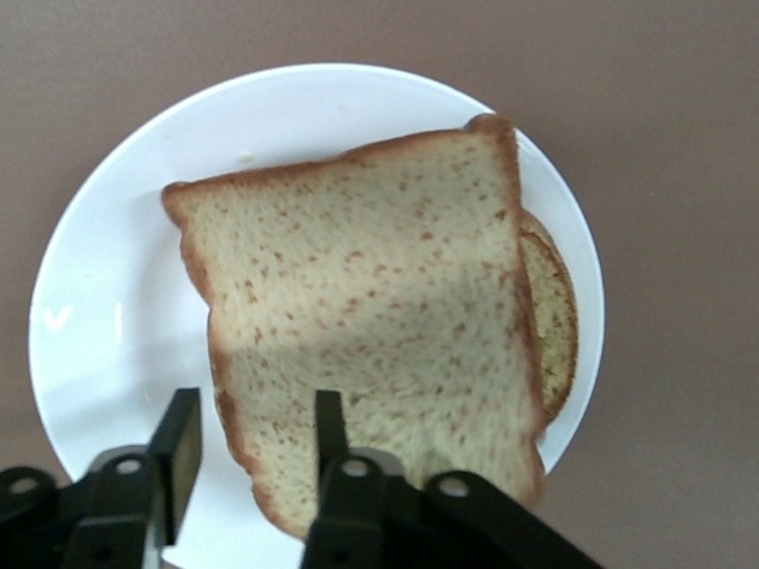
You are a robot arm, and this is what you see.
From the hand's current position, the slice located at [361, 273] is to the right.
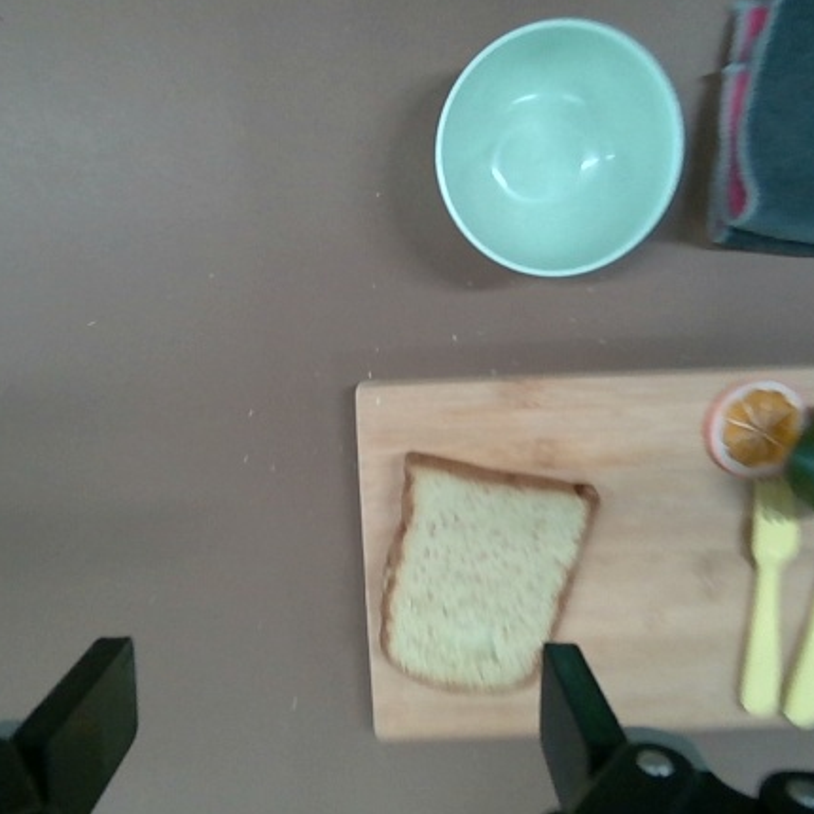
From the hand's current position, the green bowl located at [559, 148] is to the right.
